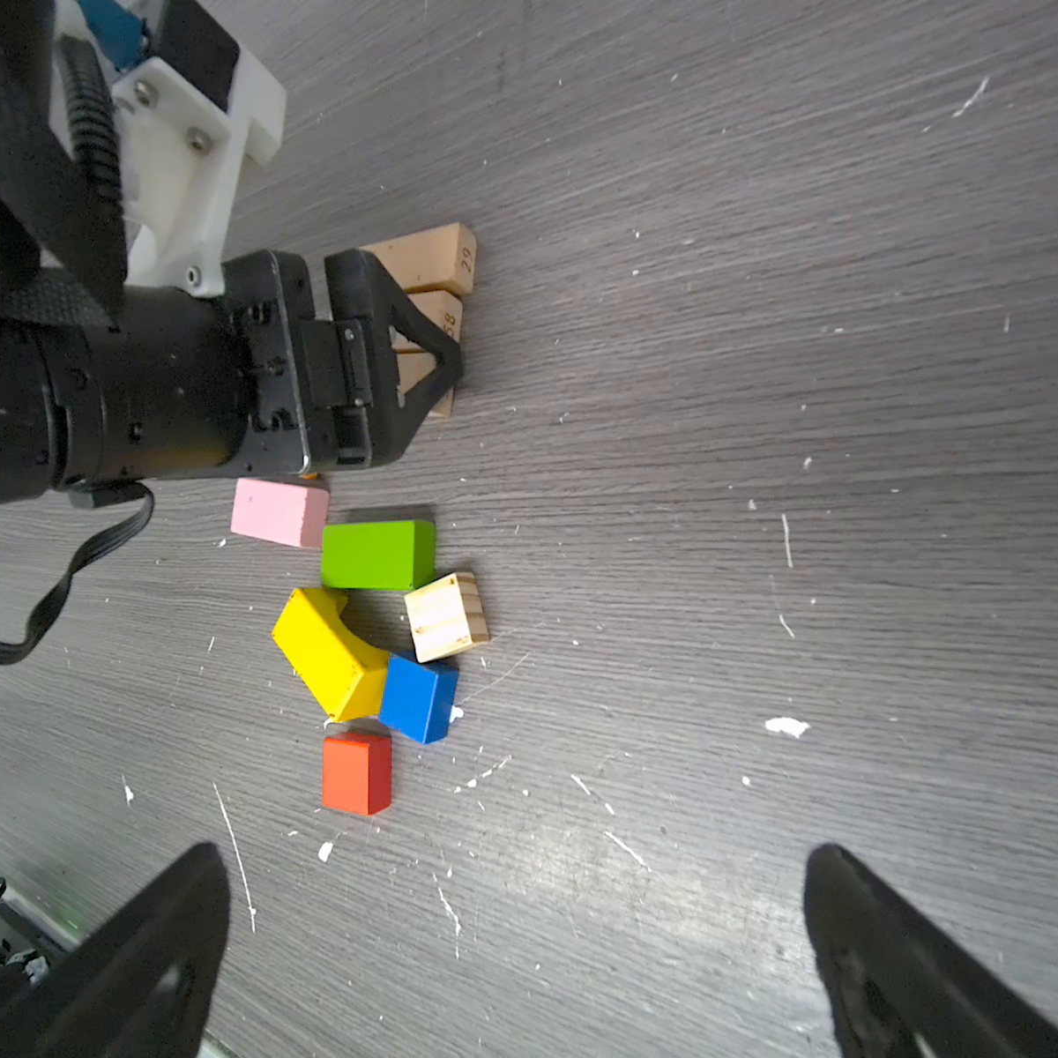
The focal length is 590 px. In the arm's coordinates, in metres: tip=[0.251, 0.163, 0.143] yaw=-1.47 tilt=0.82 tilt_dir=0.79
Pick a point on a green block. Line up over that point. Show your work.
Green block: at (376, 556)
Where the gripper would land: (729, 733)
Offset right in the image ≈ -0.149 m
Offset up in the image ≈ 0.063 m
Image right, in the arm's axes = (cos(yaw), sin(yaw)) = (cos(-1.47), sin(-1.47)) = (0.101, -0.995)
Image up, in the arm's axes = (-sin(yaw), cos(yaw)) = (0.995, 0.101)
Move = offset right × image right + offset up × image up = -0.149 × (0.101, -0.995) + 0.063 × (0.995, 0.101) = (0.048, 0.155) m
Goal = tip + move = (0.251, 0.163) + (0.048, 0.155) = (0.299, 0.318) m
Length of the move = √(0.048² + 0.155²) = 0.162 m
Lined up to begin with (within 0.02 m)? 0.162 ≥ 0.02, so no
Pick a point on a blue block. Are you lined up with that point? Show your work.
Blue block: at (418, 699)
Where the gripper would land: (729, 733)
Offset right in the image ≈ -0.124 m
Offset up in the image ≈ 0.005 m
Image right, in the arm's axes = (cos(yaw), sin(yaw)) = (cos(-1.47), sin(-1.47)) = (0.101, -0.995)
Image up, in the arm's axes = (-sin(yaw), cos(yaw)) = (0.995, 0.101)
Move = offset right × image right + offset up × image up = -0.124 × (0.101, -0.995) + 0.005 × (0.995, 0.101) = (-0.008, 0.124) m
Goal = tip + move = (0.251, 0.163) + (-0.008, 0.124) = (0.243, 0.287) m
Length of the move = √((-0.008)² + 0.124²) = 0.124 m
Lined up (within 0.02 m)? 0.124 ≥ 0.02, so no
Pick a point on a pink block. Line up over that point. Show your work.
Pink block: at (277, 512)
Where the gripper would land: (729, 733)
Offset right in the image ≈ -0.222 m
Offset up in the image ≈ 0.090 m
Image right, in the arm's axes = (cos(yaw), sin(yaw)) = (cos(-1.47), sin(-1.47)) = (0.101, -0.995)
Image up, in the arm's axes = (-sin(yaw), cos(yaw)) = (0.995, 0.101)
Move = offset right × image right + offset up × image up = -0.222 × (0.101, -0.995) + 0.090 × (0.995, 0.101) = (0.067, 0.230) m
Goal = tip + move = (0.251, 0.163) + (0.067, 0.230) = (0.318, 0.393) m
Length of the move = √(0.067² + 0.230²) = 0.240 m
Lined up to begin with (within 0.02 m)? 0.240 ≥ 0.02, so no
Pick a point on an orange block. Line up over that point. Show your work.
Orange block: at (353, 755)
Where the gripper would land: (729, 733)
Offset right in the image ≈ -0.161 m
Offset up in the image ≈ -0.020 m
Image right, in the arm's axes = (cos(yaw), sin(yaw)) = (cos(-1.47), sin(-1.47)) = (0.101, -0.995)
Image up, in the arm's axes = (-sin(yaw), cos(yaw)) = (0.995, 0.101)
Move = offset right × image right + offset up × image up = -0.161 × (0.101, -0.995) + (-0.020) × (0.995, 0.101) = (-0.036, 0.158) m
Goal = tip + move = (0.251, 0.163) + (-0.036, 0.158) = (0.215, 0.321) m
Length of the move = √((-0.036)² + 0.158²) = 0.162 m
Lined up to begin with (within 0.02 m)? 0.162 ≥ 0.02, so no
